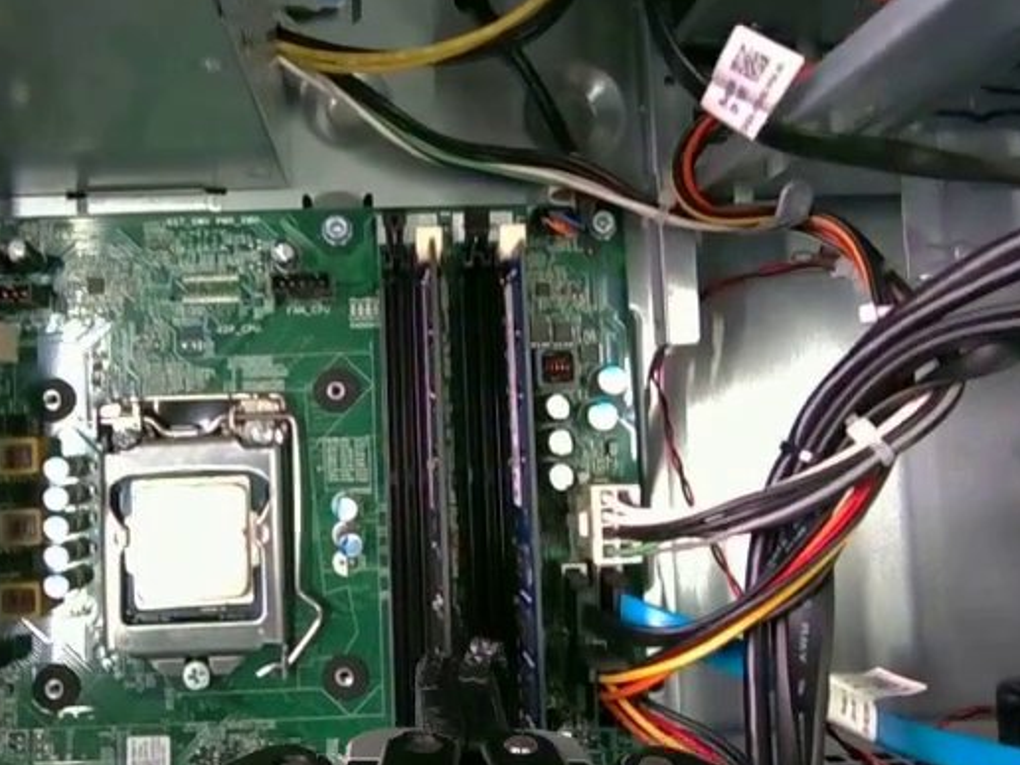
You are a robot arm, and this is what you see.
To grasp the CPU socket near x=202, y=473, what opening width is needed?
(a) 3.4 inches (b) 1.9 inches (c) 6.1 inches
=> (b) 1.9 inches
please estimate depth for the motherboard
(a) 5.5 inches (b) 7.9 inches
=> (b) 7.9 inches
